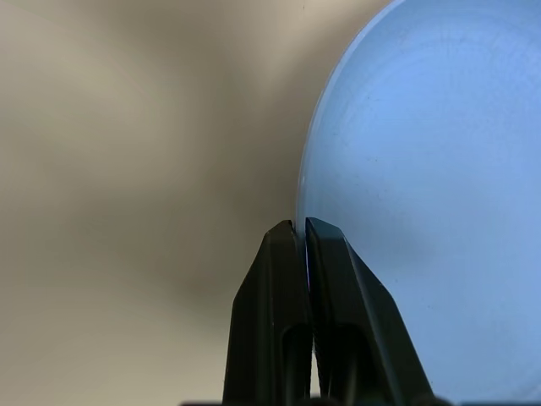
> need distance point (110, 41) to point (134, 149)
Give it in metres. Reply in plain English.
From point (110, 41) to point (134, 149) it is 0.035 m.
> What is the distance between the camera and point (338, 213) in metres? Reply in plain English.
The estimated depth of point (338, 213) from the camera is 0.112 m.
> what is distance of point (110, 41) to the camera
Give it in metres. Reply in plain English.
Relative to the camera, point (110, 41) sits at a depth of 0.106 m.
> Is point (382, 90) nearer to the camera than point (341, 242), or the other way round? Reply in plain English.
Between point (382, 90) and point (341, 242), the nearer to the camera turns out to be point (341, 242).
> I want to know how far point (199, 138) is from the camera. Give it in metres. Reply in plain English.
From the viewpoint of this photo, point (199, 138) is 0.114 m away.
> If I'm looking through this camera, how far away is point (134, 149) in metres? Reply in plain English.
Point (134, 149) appears at a camera distance of 0.108 m.
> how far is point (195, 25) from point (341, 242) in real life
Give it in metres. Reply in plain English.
From point (341, 242) to point (195, 25) it is 0.089 m.
